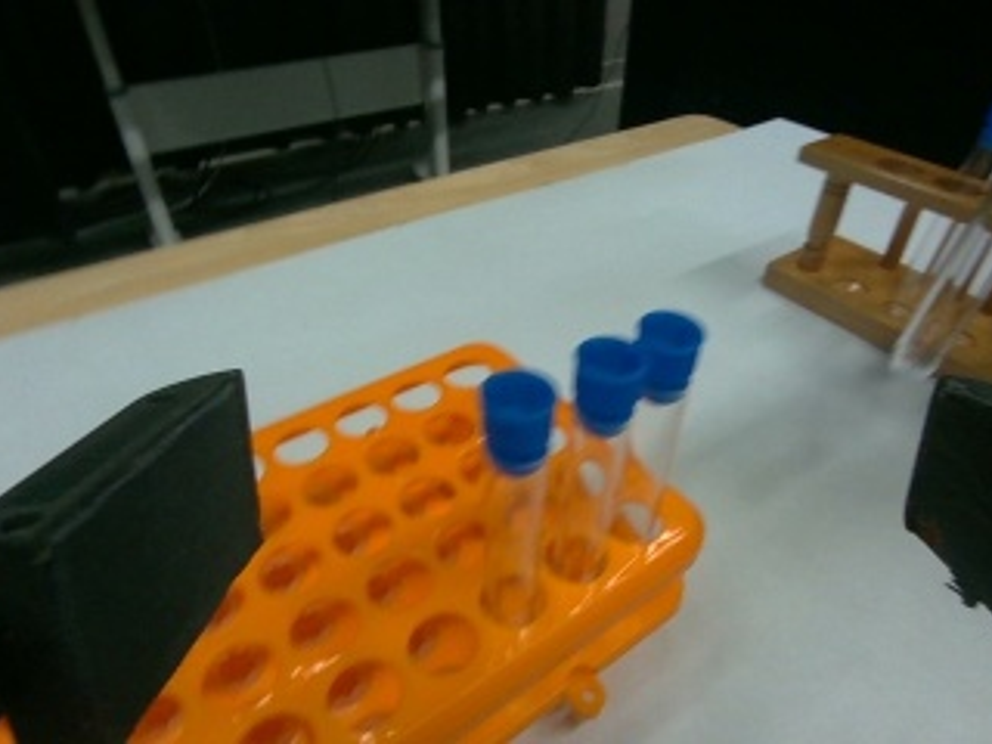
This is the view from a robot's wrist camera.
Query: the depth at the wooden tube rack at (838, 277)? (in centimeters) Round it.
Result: 38 cm
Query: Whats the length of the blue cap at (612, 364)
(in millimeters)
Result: 22 mm
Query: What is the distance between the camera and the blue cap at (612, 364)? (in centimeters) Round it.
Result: 15 cm
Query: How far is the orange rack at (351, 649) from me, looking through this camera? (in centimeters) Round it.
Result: 17 cm
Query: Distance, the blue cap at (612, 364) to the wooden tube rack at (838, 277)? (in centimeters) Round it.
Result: 29 cm
